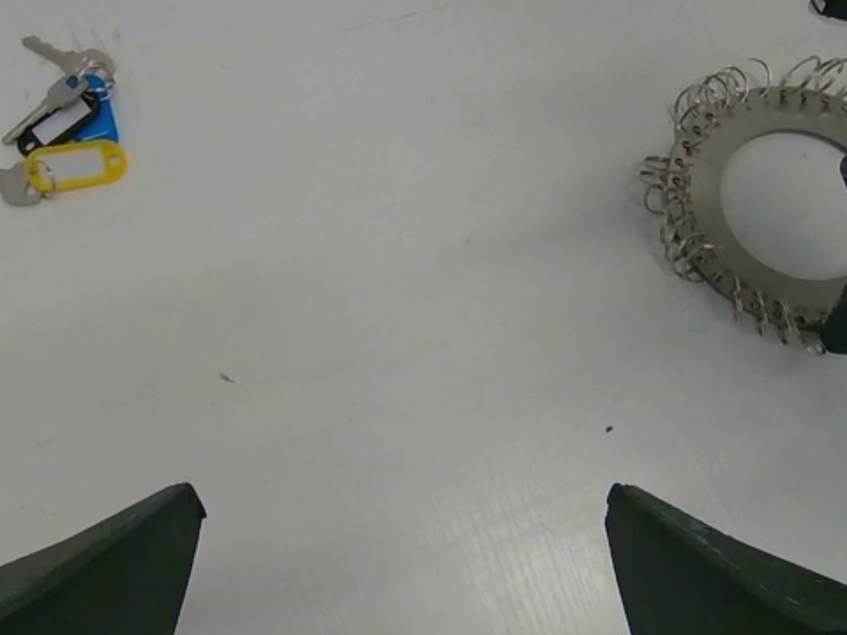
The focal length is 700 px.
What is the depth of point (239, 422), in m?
0.314
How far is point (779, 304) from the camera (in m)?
0.332
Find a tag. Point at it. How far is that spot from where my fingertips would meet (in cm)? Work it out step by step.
Where the fingertips would meet: pixel (400, 498), depth ≈ 14.9 cm
Tag: pixel (76, 164), depth ≈ 34.2 cm
Forward = object depth - fingertip depth = 34.2 - 14.9 = 19.3 cm
Right of the fingertips ≈ -16.3 cm
Down from the fingertips ≈ -14.3 cm
Total distance = sqrt(forward^2 + right^2 + down^2) = sqrt(19.3^2 + (-16.3)^2 + (-14.3)^2) = 29.0 cm
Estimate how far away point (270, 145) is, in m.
0.351
